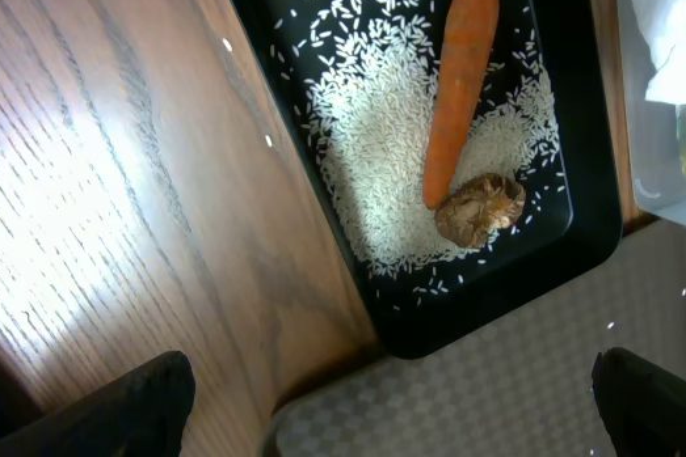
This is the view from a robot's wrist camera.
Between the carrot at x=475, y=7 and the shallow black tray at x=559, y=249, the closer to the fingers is the carrot.
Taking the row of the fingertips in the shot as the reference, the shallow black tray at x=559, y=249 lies above it.
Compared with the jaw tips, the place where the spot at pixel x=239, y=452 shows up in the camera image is lower.
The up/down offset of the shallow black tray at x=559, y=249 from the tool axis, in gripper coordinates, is 9.0 cm down.
